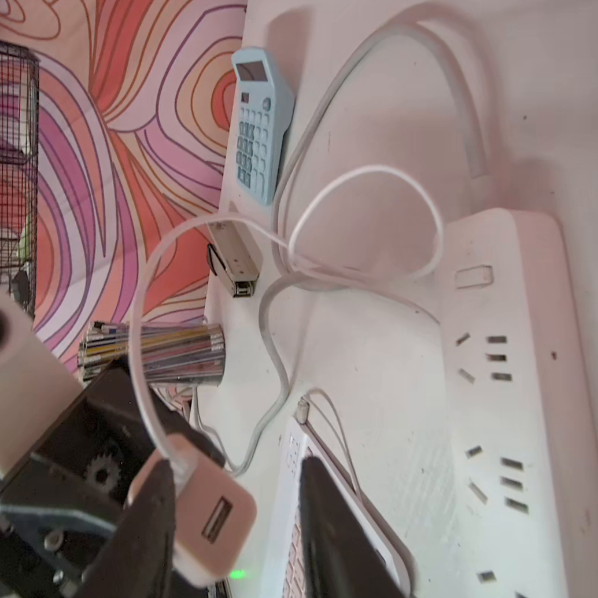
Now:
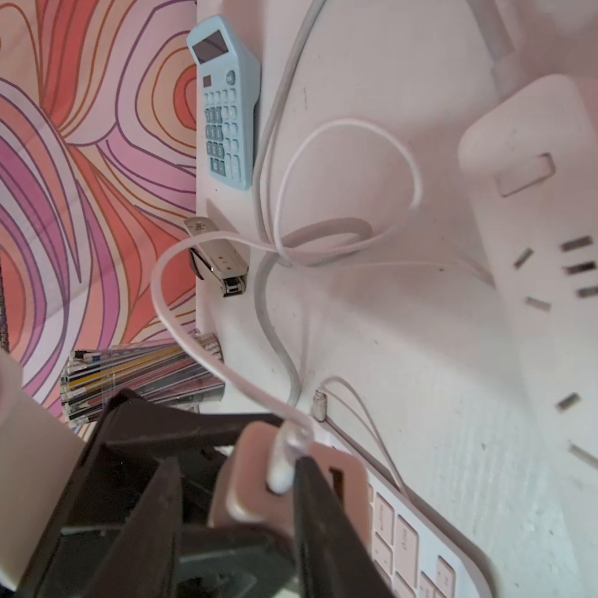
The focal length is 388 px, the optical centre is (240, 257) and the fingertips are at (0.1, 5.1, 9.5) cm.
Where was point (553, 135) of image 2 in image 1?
[495, 254]
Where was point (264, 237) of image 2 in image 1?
[277, 253]
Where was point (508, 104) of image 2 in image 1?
[470, 220]
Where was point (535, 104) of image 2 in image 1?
[487, 227]
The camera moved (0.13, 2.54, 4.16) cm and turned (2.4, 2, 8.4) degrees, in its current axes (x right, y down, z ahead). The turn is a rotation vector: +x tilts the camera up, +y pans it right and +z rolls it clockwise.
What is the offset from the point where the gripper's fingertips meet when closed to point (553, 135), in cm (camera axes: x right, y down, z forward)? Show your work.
In image 1: (495, 254)
Lens distortion: small
Without the rotation = (495, 254) rotated by (-2.4, -2, -8.4) degrees = (474, 235)
Parallax in y = 235 − 135 = 100 px
Pixels from centre = 235 − 257 = -22 px
Depth = (focal length × move down − pixels from centre × move ahead) ÷ parallax = (388 × 2.54 − (-22) × 4.16) ÷ 100 = (985.52 − (-91.52)) ÷ 100 = 1077.04 ÷ 100 = 10.8 cm
Right of the camera ≈ 8.8 cm
Down from the camera ≈ -3.2 cm
From the fingertips = (right, down, depth) − fingertips = (8.8, -3.2, 10.8) − (0.1, 5.1, 9.5) = (8.7, -8.3, 1.3) cm
Would closing now pinch that exact spot? no
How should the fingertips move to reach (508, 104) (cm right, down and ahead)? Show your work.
In image 1: (470, 220)
Lens distortion: small
Without the rotation = (470, 220) rotated by (-2.4, -2, -8.4) degrees = (445, 205)
Parallax in y = 205 − 104 = 101 px
Pixels from centre = 205 − 257 = -52 px
Depth = (focal length × move down − pixels from centre × move ahead) ÷ parallax = (388 × 2.54 − (-52) × 4.16) ÷ 101 = (985.52 − (-216.32)) ÷ 101 = 1201.84 ÷ 101 = 11.9 cm
Right of the camera ≈ 8.2 cm
Down from the camera ≈ -4.4 cm
From the fingertips = (right, down, depth) − fingertips = (8.2, -4.4, 11.9) − (0.1, 5.1, 9.5) = (8.1, -9.5, 2.4) cm
Would closing now pinch that exact spot? no
